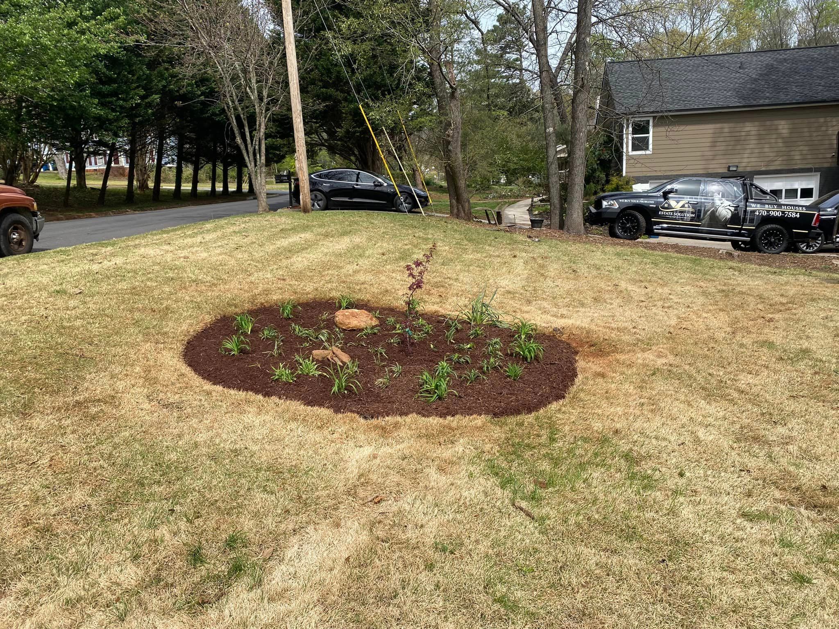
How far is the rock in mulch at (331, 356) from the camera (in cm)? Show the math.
Edges: (311, 352), (351, 358)
True size ≈ 37.9 cm
Size in the image = √((351 - 311)² + (358 - 352)²) = 40 px
Focal length ≈ 600 px
Distance = focal length × true size / size in the image = 600 × 37.9 / 40 = 568.5 cm
